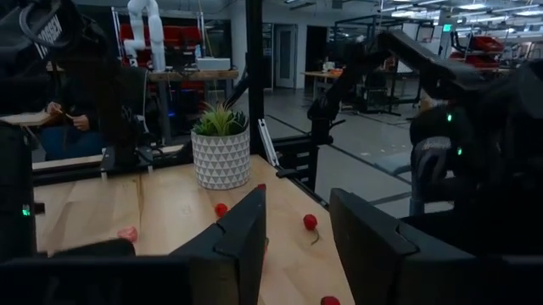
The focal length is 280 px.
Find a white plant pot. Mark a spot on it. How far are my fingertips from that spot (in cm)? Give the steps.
Where the fingertips would meet: at (298, 203), depth ≈ 11.0 cm
White plant pot: at (221, 152), depth ≈ 59.4 cm
Ahead = object depth − fingertip depth = 59.4 − 11.0 = 48.4 cm
Right of the fingertips ≈ -12.1 cm
Down from the fingertips ≈ -2.4 cm
Distance = √(ahead² + right² + down²) = √(48.4² + (-12.1)² + (-2.4)²) = 49.9 cm
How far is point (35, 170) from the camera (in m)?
0.693
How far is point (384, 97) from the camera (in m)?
5.146
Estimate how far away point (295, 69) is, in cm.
557.5
